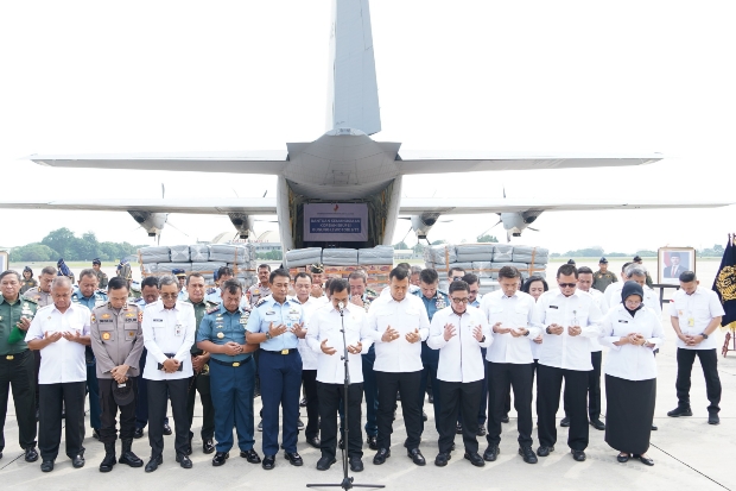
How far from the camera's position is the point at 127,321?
174 inches

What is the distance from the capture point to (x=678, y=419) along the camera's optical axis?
220 inches

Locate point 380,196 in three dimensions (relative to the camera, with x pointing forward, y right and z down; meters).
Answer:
(10.40, 0.26, -1.00)

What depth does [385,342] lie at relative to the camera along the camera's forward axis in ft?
14.5

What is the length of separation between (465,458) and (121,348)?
314 centimetres

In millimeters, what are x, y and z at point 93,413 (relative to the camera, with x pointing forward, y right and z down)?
(5117, -2781, 1694)

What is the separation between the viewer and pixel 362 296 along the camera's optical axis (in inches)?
224

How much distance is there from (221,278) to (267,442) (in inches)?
105

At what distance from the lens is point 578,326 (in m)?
4.54

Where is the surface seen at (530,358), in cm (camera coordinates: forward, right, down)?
(457, 147, 102)

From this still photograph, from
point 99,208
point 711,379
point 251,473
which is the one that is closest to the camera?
point 251,473

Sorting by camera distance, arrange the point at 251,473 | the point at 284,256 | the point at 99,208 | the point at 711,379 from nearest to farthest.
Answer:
the point at 251,473 < the point at 711,379 < the point at 284,256 < the point at 99,208

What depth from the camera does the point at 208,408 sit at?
4.82 metres

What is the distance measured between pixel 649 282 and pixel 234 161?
7.13 m

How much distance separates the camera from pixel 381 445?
4391mm

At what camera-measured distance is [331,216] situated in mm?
11133

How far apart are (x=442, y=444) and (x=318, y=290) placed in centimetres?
232

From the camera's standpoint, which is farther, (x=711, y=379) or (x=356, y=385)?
(x=711, y=379)

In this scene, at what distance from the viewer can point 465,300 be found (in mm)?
4434

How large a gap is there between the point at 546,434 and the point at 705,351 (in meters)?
2.57

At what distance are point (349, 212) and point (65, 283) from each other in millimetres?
7144

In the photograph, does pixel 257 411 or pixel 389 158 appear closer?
pixel 257 411
